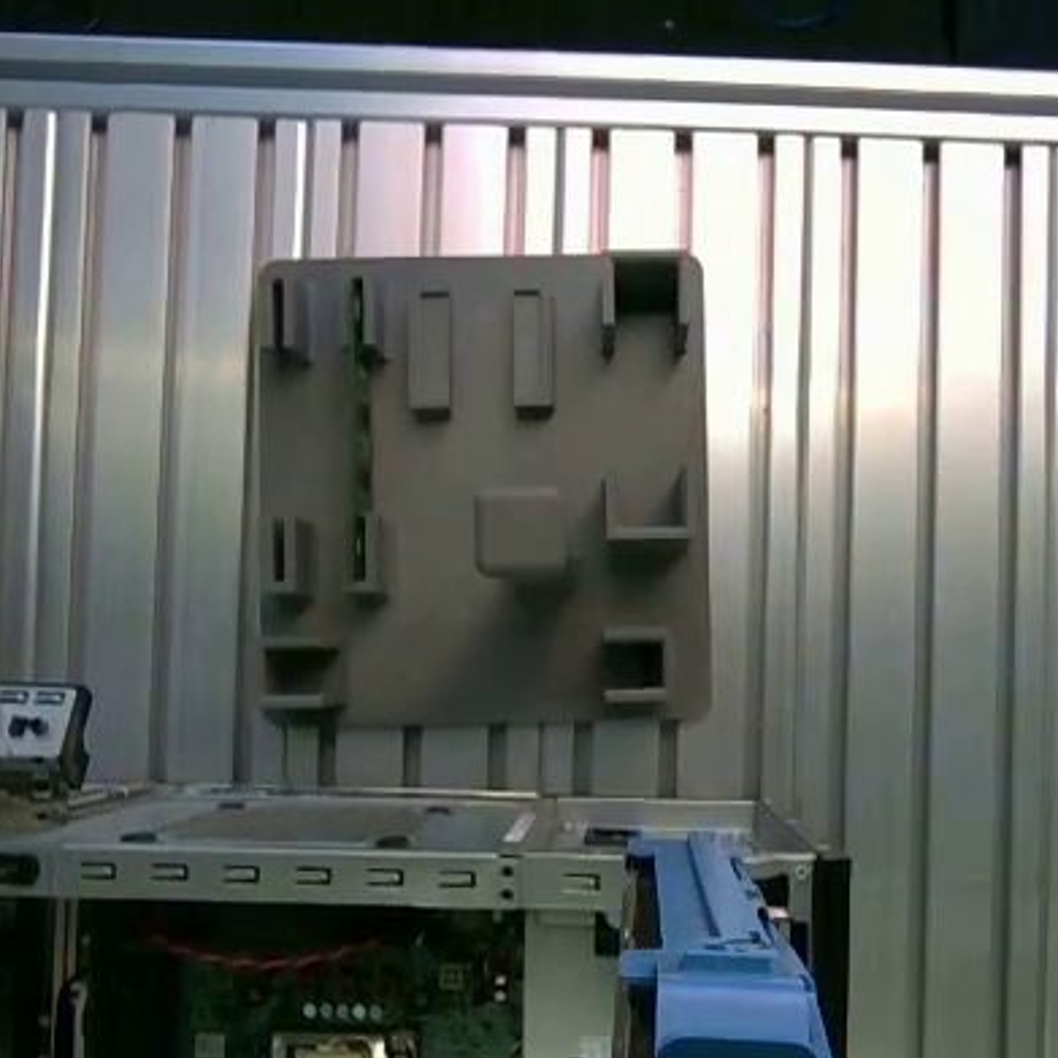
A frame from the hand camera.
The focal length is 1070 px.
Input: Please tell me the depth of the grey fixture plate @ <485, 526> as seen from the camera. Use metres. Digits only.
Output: 0.357
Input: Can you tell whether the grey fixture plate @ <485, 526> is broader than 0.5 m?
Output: Nope
